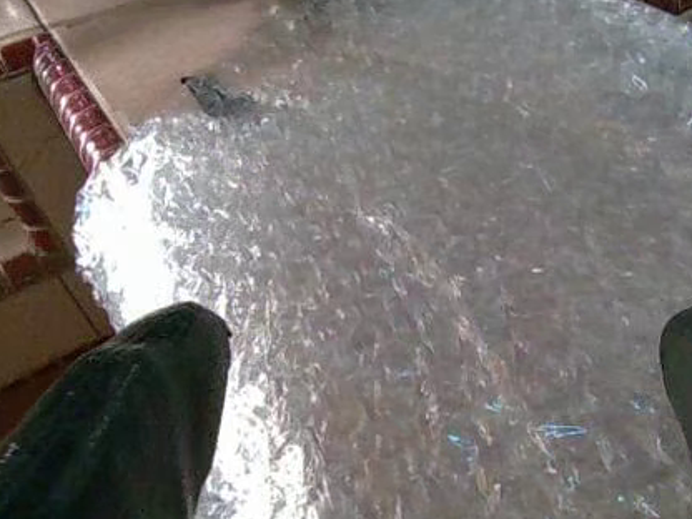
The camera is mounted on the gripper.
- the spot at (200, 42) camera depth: 12.9 inches.
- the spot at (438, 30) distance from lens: 8.7 inches.
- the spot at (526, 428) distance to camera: 4.5 inches.
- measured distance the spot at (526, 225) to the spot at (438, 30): 3.9 inches.
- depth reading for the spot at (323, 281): 6.2 inches.
